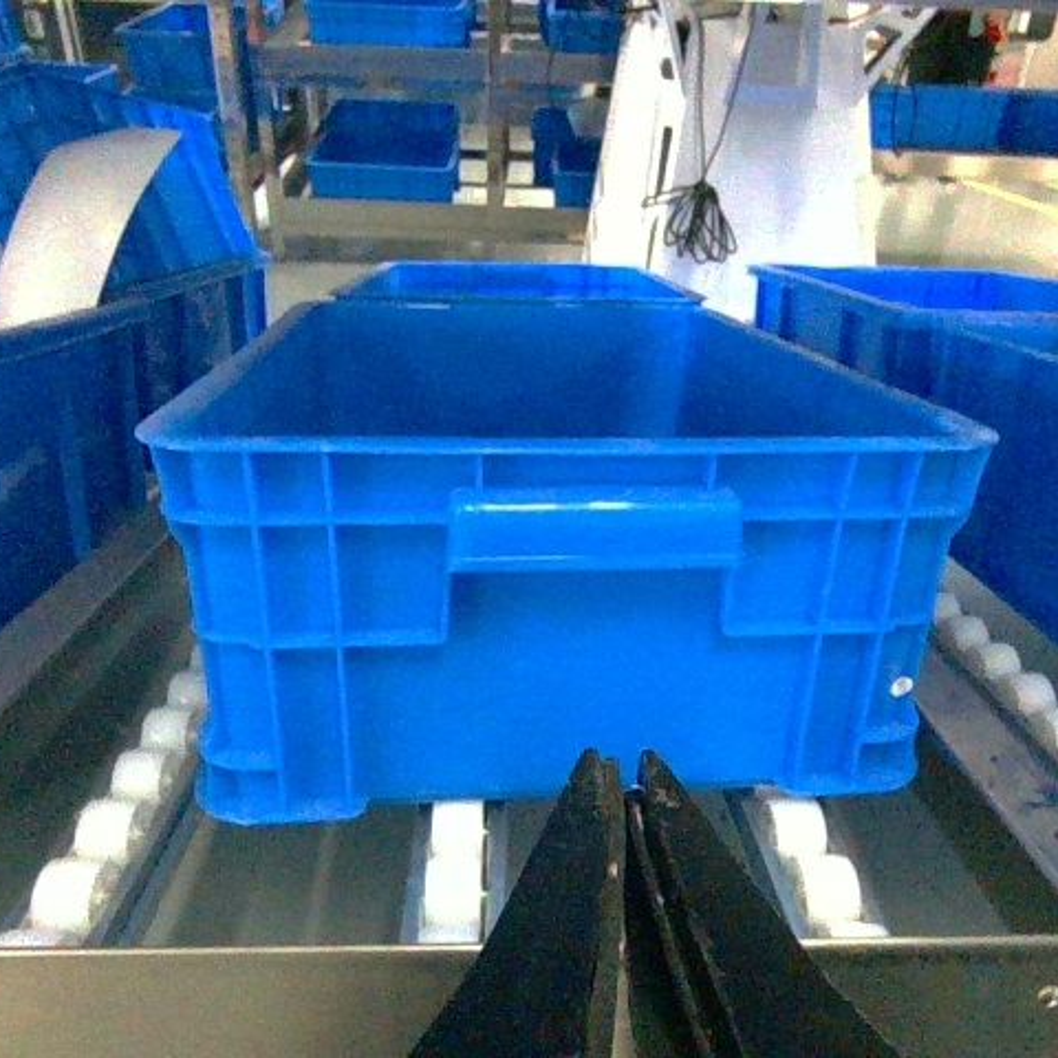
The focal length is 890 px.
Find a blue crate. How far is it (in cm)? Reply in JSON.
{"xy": [494, 538], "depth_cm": 30.0}
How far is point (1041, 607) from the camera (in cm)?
55.0
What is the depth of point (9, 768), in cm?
39.9
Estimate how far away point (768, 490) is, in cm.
31.9
